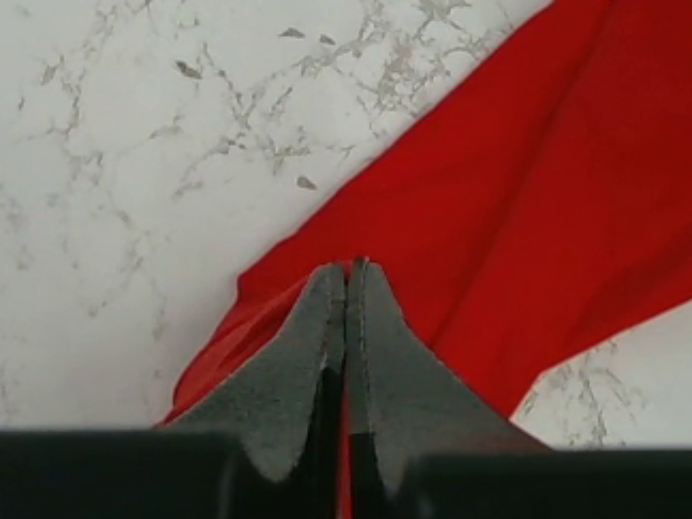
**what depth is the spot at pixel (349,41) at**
47.1 cm from the camera.

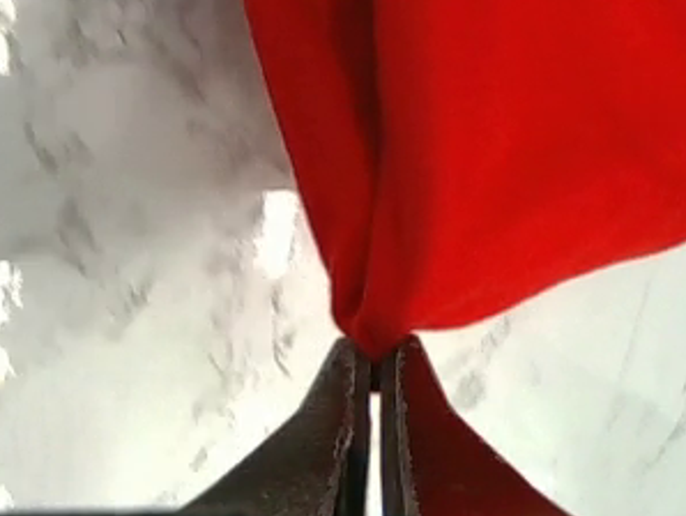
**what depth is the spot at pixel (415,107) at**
16.4 cm from the camera.

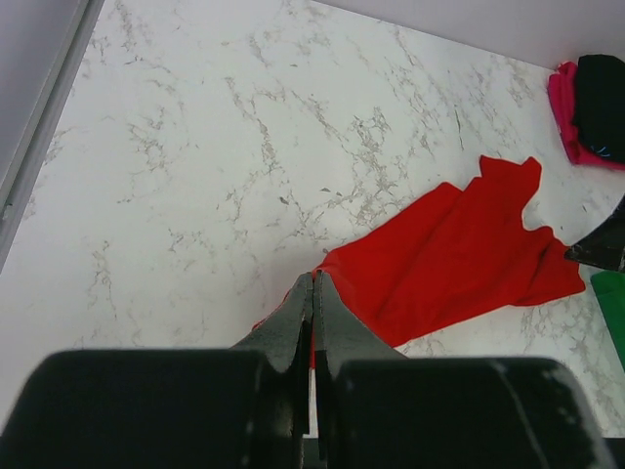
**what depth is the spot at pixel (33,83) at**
49.2 cm from the camera.

